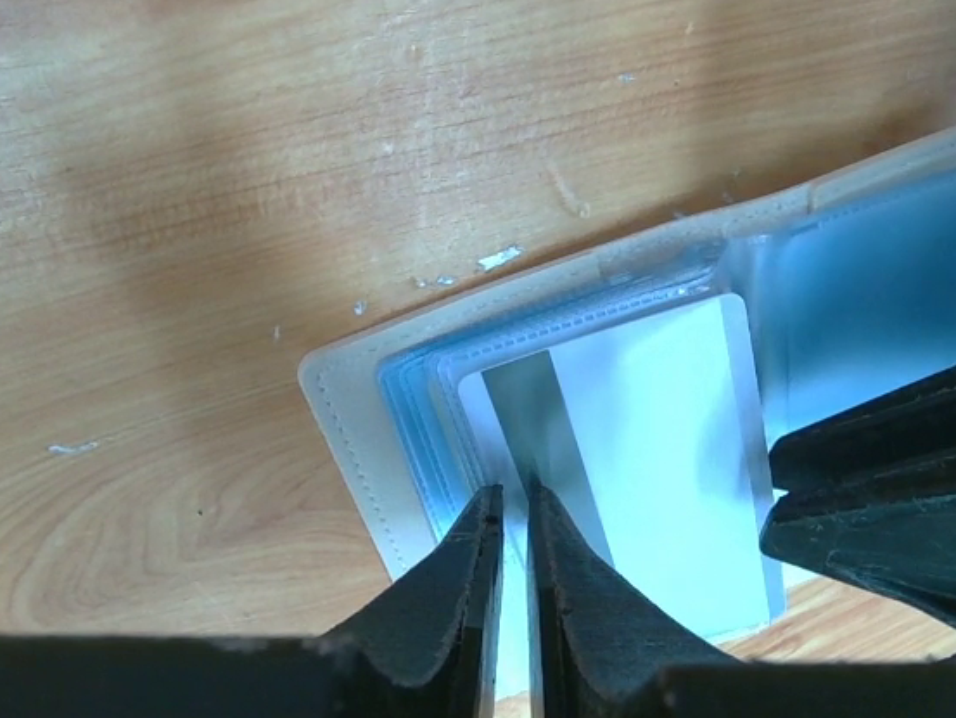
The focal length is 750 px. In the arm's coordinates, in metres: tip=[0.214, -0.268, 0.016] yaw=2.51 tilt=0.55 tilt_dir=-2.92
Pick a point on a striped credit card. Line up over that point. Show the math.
Striped credit card: at (647, 440)
Going straight down, the gripper lands at: (492, 470)
Offset right in the image ~ 0.028 m
Offset up in the image ~ 0.009 m
Image right, in the arm's axes = (cos(yaw), sin(yaw)) = (cos(2.51), sin(2.51)) = (-0.807, 0.590)
Image up, in the arm's axes = (-sin(yaw), cos(yaw)) = (-0.590, -0.807)
Move = offset right * image right + offset up * image up = 0.028 * (-0.807, 0.590) + 0.009 * (-0.590, -0.807) = (-0.028, 0.009) m
New position = tip + move = (0.214, -0.268) + (-0.028, 0.009) = (0.186, -0.259) m
Distance to move = sqrt((-0.028)**2 + 0.009**2) = 0.029 m
Lined up to begin with (within 0.02 m)? 0.029 >= 0.02, so no
